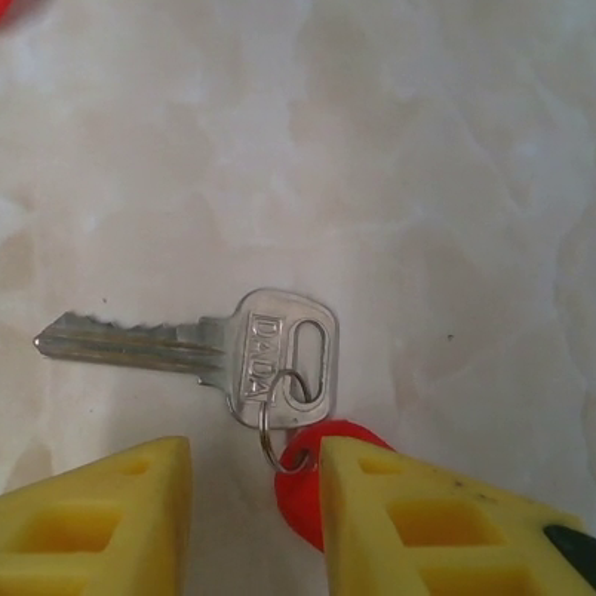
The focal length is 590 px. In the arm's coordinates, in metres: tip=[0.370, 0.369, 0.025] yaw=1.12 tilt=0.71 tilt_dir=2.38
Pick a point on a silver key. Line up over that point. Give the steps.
Silver key: pixel (187, 341)
Spot straight below the gripper: (241, 457)
Gap right in the image: about -0.011 m
Gap up in the image: about 0.020 m
Image right, in the arm's axes = (cos(yaw), sin(yaw)) = (cos(1.12), sin(1.12)) = (0.436, 0.900)
Image up, in the arm's axes = (-sin(yaw), cos(yaw)) = (-0.900, 0.436)
Move = gap right * image right + gap up * image up = -0.011 * (0.436, 0.900) + 0.020 * (-0.900, 0.436) = (-0.023, -0.001) m
Target = tip + move = (0.370, 0.369) + (-0.023, -0.001) = (0.347, 0.368) m
Distance to move = sqrt((-0.023)^2 + (-0.001)^2) = 0.023 m
Lined up to begin with (within 0.02 m)? 0.023 >= 0.02, so no
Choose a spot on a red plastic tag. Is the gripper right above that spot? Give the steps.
Red plastic tag: pixel (298, 489)
Spot straight below the gripper: (241, 457)
Gap right in the image: about 0.010 m
Gap up in the image: about -0.006 m
Image right, in the arm's axes = (cos(yaw), sin(yaw)) = (cos(1.12), sin(1.12)) = (0.436, 0.900)
Image up, in the arm's axes = (-sin(yaw), cos(yaw)) = (-0.900, 0.436)
Move = gap right * image right + gap up * image up = 0.010 * (0.436, 0.900) + (-0.006) * (-0.900, 0.436) = (0.010, 0.006) m
Target = tip + move = (0.370, 0.369) + (0.010, 0.006) = (0.380, 0.375) m
Distance to move = sqrt(0.010^2 + 0.006^2) = 0.012 m
Lined up (within 0.02 m)? 0.012 < 0.02, so yes
